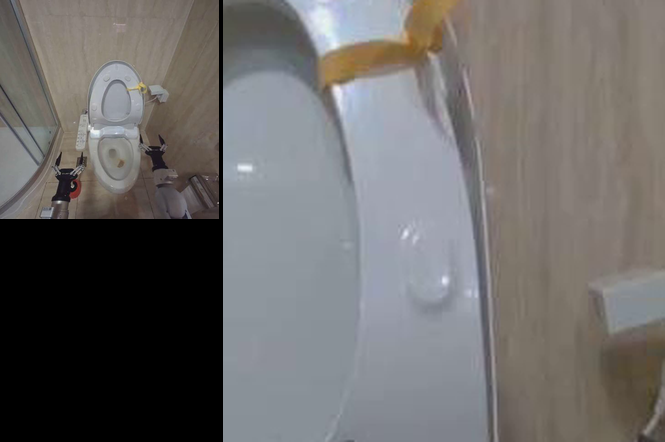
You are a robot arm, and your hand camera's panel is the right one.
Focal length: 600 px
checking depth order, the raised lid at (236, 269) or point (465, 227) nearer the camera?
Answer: point (465, 227)
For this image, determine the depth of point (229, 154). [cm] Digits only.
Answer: 48
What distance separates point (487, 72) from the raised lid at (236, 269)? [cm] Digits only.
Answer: 38
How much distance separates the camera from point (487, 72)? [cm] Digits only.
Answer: 73
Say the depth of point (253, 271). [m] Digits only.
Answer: 0.47
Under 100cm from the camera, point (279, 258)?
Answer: Yes
